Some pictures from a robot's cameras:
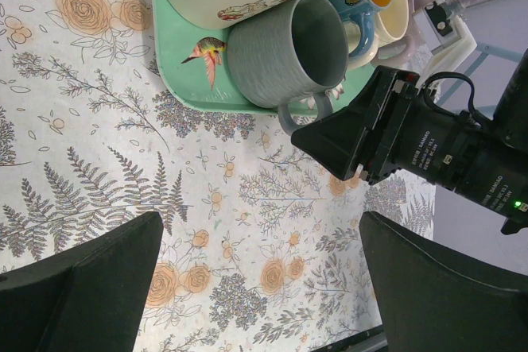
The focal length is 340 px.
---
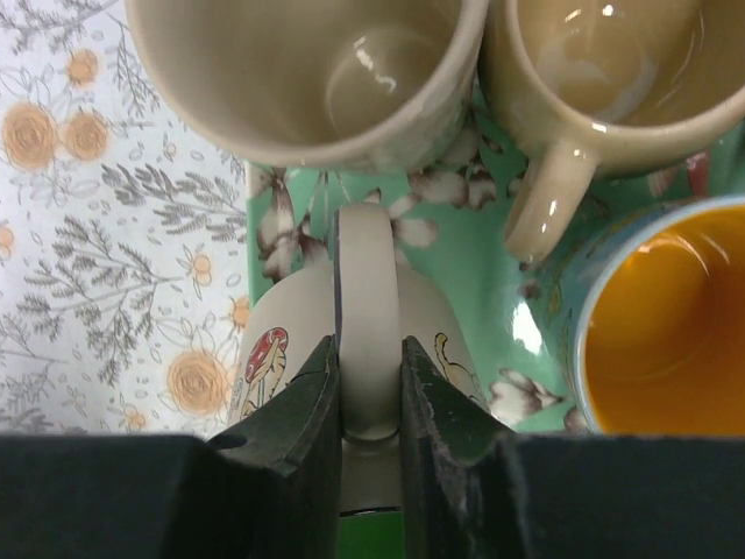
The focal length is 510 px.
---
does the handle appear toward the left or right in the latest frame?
right

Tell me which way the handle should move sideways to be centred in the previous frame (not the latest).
left

